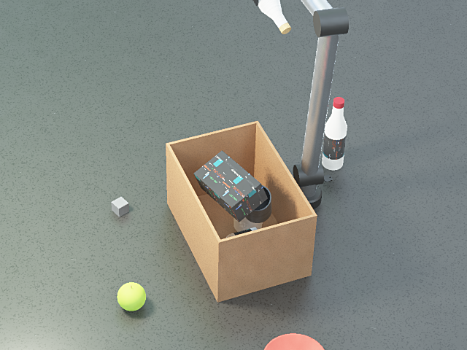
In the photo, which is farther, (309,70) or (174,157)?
(309,70)

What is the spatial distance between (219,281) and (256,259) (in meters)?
0.107

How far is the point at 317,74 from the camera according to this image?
3012mm

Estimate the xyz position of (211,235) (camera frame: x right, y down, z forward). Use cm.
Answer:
(-5.4, 14.9, 301.7)

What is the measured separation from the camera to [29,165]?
3468mm

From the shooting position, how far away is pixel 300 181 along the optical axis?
3.292 m

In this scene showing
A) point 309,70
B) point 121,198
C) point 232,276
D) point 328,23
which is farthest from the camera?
point 309,70

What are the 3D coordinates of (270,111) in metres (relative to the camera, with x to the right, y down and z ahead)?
(0.109, -0.189, 3.662)

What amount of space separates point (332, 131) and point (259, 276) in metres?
0.509

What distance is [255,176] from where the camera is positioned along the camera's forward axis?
3.411 meters

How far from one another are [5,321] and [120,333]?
28.8 centimetres

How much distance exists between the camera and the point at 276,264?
3.106 meters

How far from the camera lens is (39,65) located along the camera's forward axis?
3.794 m

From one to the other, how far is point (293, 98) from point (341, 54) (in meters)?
0.271

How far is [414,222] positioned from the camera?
3.338 meters

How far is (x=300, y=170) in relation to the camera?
3292 mm

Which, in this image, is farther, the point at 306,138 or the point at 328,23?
the point at 306,138
